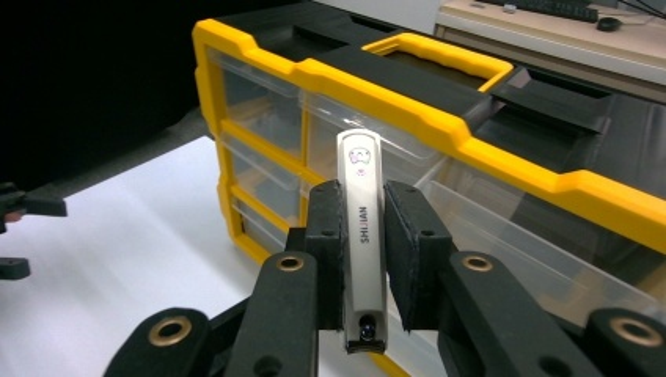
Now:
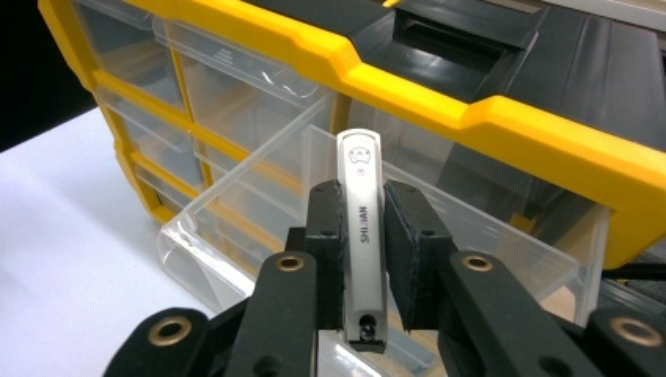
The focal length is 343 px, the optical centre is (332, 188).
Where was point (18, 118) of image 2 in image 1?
[103, 146]
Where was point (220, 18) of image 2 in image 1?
[359, 95]
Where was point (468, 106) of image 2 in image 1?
[560, 175]
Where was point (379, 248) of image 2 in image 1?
moved
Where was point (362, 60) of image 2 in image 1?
[472, 135]
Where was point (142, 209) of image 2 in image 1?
[226, 235]
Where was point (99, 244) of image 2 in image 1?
[188, 262]
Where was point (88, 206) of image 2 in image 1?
[179, 228]
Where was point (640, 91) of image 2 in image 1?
out of view
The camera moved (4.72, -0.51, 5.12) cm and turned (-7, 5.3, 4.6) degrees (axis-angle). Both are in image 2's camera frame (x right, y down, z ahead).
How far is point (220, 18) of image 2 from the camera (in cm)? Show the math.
Same point in image 1: (359, 95)
Lens distortion: small
Without the rotation = (359, 95) rotated by (7, -5.3, -4.6) degrees = (318, 48)
Shift in x = 318 − 220 = 98 px
Pixels from centre = 318 − 332 = -14 px
Depth = (focal length × move right − pixels from centre × move ahead) ÷ shift = (343 × 4.72 − (-14) × 5.12) ÷ 98 = (1618.96 − (-71.68)) ÷ 98 = 1690.64 ÷ 98 = 17.3 cm
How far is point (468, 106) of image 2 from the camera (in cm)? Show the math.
Same point in image 1: (560, 175)
Lens distortion: small
Without the rotation = (560, 175) rotated by (7, -5.3, -4.6) degrees = (516, 118)
Shift in x = 516 − 468 = 48 px
Pixels from centre = 516 − 332 = 184 px
Depth = (focal length × move right − pixels from centre × move ahead) ÷ shift = (343 × 4.72 − 184 × 5.12) ÷ 48 = (1618.96 − 942.08) ÷ 48 = 676.88 ÷ 48 = 14.1 cm
